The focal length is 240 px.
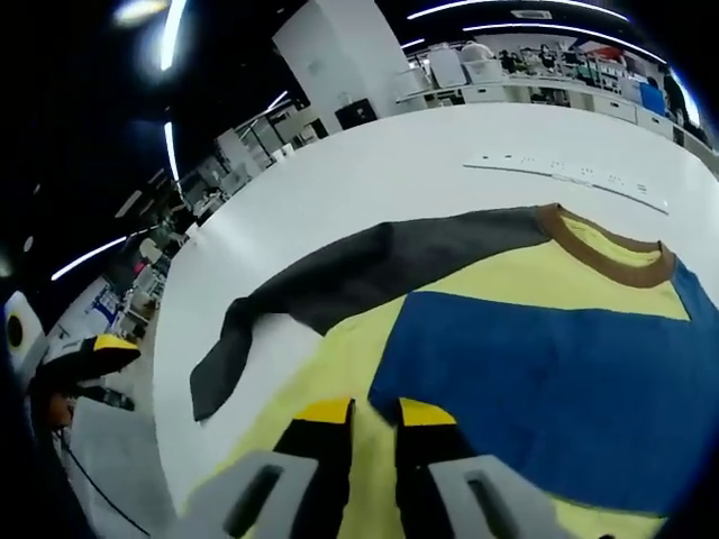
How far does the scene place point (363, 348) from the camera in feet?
0.498

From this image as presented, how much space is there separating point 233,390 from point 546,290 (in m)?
0.267

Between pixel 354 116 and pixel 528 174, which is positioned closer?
pixel 528 174

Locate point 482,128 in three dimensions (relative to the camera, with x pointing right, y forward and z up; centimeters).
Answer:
(24.0, 37.5, 34.2)

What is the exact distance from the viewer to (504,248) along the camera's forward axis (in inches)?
6.14

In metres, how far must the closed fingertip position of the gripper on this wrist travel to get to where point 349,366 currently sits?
0.031

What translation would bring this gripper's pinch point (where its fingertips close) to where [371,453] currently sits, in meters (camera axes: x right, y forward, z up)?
(-0.010, -0.021, -0.034)

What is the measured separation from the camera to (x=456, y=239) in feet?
0.597

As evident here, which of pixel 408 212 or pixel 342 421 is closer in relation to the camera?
pixel 342 421

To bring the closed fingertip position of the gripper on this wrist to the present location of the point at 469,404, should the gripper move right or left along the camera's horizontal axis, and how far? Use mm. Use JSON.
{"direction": "right", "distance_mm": 39}

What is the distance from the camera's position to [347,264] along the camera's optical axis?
0.660 ft

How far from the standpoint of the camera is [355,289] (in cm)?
19.1

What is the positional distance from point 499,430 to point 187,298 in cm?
57.5

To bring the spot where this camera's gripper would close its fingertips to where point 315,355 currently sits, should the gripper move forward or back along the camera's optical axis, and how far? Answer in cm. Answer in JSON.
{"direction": "forward", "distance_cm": 3.5}

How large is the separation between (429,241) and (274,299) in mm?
148

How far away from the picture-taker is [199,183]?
425.3 centimetres

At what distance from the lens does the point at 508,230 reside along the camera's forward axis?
0.543 ft

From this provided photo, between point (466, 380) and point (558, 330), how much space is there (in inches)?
2.42

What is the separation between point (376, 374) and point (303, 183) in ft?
1.811

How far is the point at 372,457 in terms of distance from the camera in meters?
0.104

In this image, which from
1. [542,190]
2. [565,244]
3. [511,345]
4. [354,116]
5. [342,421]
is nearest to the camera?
[342,421]

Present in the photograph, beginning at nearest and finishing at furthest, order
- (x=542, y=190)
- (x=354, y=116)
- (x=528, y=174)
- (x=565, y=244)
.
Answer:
(x=565, y=244) < (x=542, y=190) < (x=528, y=174) < (x=354, y=116)

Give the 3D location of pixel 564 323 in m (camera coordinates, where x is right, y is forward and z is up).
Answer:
(0.112, 0.101, -0.020)

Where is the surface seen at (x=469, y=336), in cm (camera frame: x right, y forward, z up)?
(5.7, 12.5, -2.7)

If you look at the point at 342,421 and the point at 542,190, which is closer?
the point at 342,421

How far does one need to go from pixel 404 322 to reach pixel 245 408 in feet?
0.496

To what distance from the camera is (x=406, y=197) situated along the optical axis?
0.908ft
